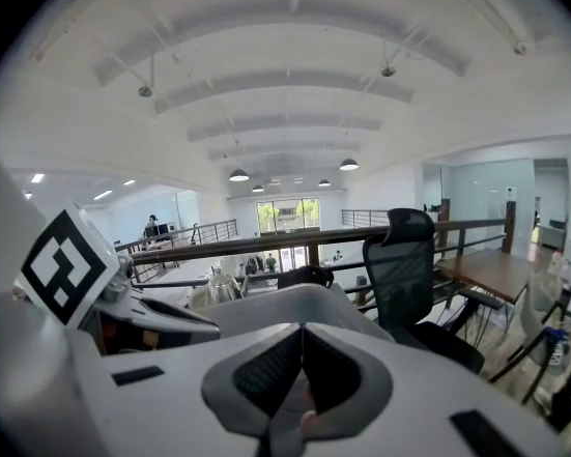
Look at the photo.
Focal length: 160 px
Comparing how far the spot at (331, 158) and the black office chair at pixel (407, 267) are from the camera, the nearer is the black office chair at pixel (407, 267).
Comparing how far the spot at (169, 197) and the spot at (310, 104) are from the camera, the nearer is the spot at (310, 104).
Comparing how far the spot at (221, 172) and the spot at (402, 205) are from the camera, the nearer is the spot at (402, 205).
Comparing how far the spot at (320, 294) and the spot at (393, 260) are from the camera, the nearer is the spot at (320, 294).
